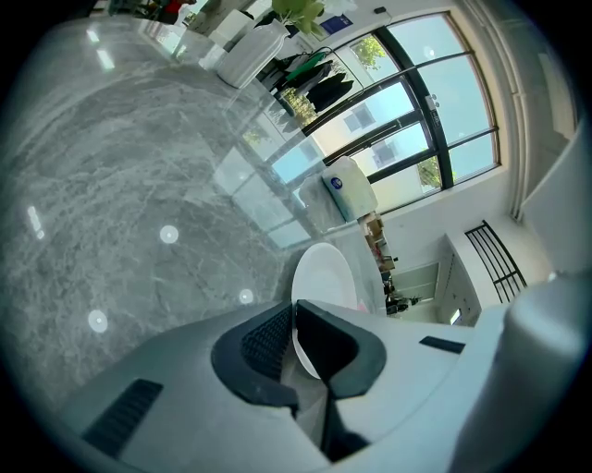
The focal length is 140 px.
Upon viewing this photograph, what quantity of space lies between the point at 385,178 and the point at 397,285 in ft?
14.278

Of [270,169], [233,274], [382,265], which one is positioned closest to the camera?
[233,274]

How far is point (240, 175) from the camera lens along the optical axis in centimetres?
11.4

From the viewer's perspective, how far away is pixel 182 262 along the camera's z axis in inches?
2.43

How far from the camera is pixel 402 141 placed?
207.2cm

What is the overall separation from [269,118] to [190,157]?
7.93 inches

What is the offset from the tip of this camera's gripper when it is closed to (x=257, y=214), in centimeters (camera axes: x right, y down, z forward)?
(-4.0, -7.0, 0.7)

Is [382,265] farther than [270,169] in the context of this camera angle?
Yes

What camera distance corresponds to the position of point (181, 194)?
0.070 meters

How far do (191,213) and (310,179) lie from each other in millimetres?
211

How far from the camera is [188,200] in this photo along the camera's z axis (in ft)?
0.240

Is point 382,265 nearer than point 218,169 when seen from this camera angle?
No

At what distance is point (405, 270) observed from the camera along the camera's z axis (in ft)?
13.081

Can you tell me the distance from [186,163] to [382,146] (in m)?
3.359

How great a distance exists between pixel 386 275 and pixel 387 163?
10.737 feet

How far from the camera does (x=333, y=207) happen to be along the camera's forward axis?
0.295 m

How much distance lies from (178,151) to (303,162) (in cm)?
22.0

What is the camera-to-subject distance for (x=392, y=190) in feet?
9.185

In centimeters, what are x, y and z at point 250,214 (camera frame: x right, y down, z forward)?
(-3.7, -1.6, 11.0)

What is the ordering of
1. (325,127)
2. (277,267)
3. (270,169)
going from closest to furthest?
(277,267)
(270,169)
(325,127)

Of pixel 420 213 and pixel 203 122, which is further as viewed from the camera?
pixel 420 213

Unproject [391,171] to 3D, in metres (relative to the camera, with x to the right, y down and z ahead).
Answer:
(2.089, -1.374, 2.519)

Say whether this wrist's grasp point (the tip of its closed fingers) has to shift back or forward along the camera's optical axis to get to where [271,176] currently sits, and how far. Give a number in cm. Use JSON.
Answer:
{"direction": "forward", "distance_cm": 4.1}

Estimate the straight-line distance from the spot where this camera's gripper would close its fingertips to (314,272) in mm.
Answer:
46

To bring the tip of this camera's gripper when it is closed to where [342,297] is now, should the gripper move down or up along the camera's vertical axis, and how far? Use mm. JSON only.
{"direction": "down", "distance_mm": 36}

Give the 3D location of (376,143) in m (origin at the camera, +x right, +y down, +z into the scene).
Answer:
(1.627, -1.840, 2.289)

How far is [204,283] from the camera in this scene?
0.223 feet
